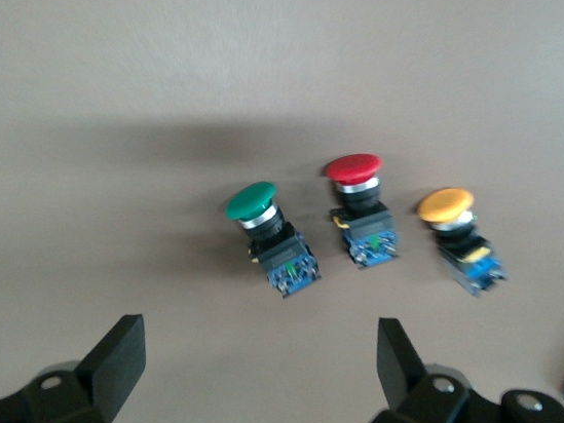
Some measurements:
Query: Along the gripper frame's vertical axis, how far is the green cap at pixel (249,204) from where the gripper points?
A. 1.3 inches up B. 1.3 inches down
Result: A. 1.3 inches up
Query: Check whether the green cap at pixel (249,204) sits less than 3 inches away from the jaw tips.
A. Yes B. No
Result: B. No
